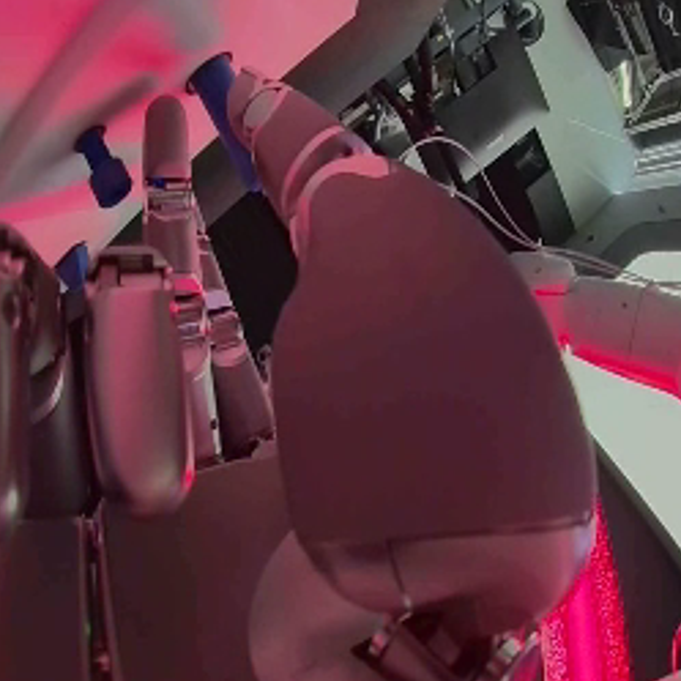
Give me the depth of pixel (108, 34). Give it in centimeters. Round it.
I'd estimate 6 cm.
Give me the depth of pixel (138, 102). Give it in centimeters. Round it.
I'd estimate 10 cm.
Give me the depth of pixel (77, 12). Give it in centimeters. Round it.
I'd estimate 5 cm.
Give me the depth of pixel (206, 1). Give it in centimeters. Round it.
I'd estimate 8 cm.
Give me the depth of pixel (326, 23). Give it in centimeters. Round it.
I'd estimate 17 cm.
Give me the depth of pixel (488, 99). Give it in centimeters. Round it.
I'd estimate 127 cm.
